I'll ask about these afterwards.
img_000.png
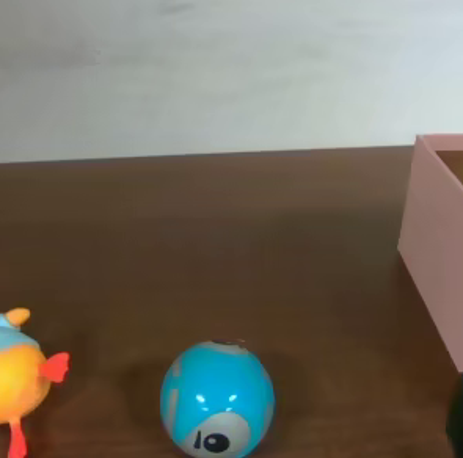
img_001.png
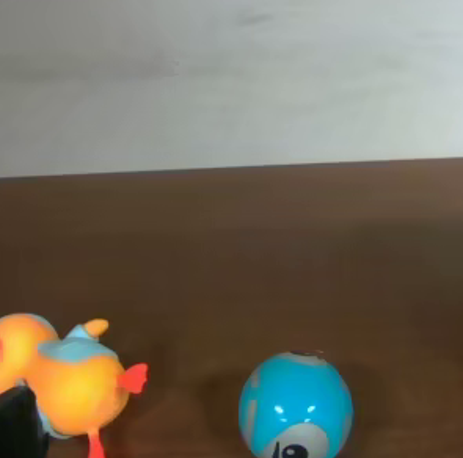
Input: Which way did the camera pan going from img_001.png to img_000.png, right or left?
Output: right
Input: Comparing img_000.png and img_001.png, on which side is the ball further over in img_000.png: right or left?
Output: left
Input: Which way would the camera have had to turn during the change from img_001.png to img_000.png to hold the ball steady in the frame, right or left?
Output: left
